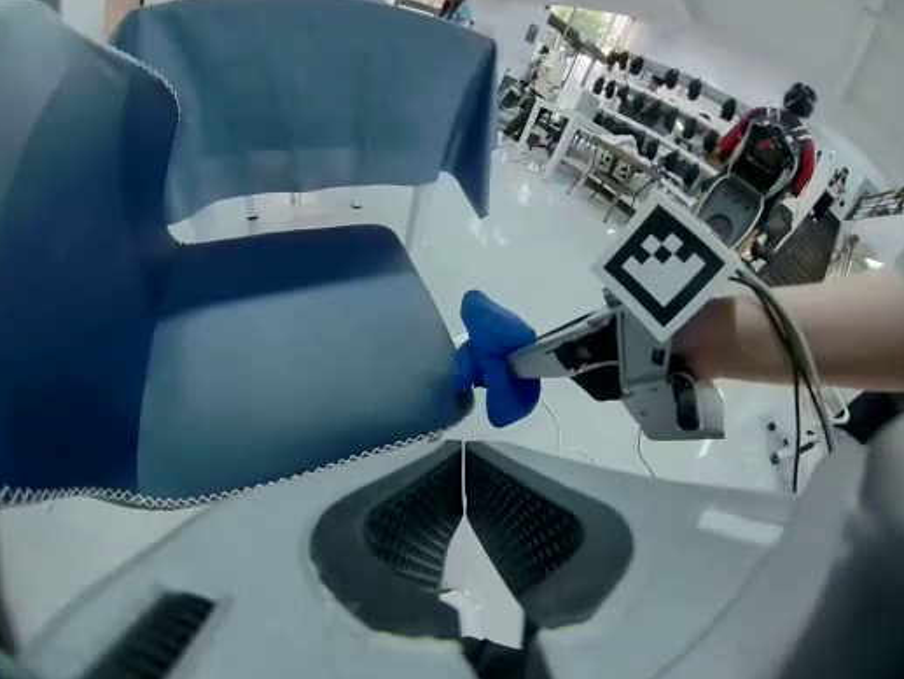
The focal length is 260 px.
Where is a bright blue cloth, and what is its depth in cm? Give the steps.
Location: (495, 359)
Opposite edges: (497, 303), (497, 427)
Size in the image = 427 - 303 = 124 px
Real size: about 12.4 cm
Depth = focal length * real size / size in the image = 260 * 12.4 / 124 = 26.0 cm
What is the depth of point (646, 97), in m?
2.15
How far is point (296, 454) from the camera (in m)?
0.21
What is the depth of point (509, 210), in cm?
171.5
